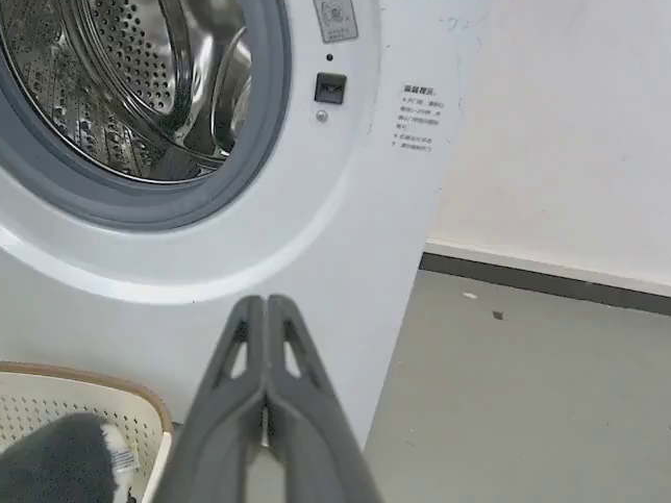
Looking at the surface at x=523, y=106 and the surface at x=245, y=146, the camera sits closer to the surface at x=245, y=146.
The camera depth at the surface at x=199, y=270 is 51.4 centimetres.
Straight-line distance, the surface at x=547, y=469 to the surface at x=245, y=146: 59.9 centimetres.
The direct distance between the surface at x=199, y=270 and the surface at x=617, y=242 works out to 78.0 centimetres.
Of the surface at x=64, y=116 and the surface at x=163, y=272, nearest the camera position is the surface at x=163, y=272.
The surface at x=617, y=242 sits 97.3 centimetres from the camera.
The z-distance from the camera to the surface at x=547, y=469 is 71.7 centimetres.
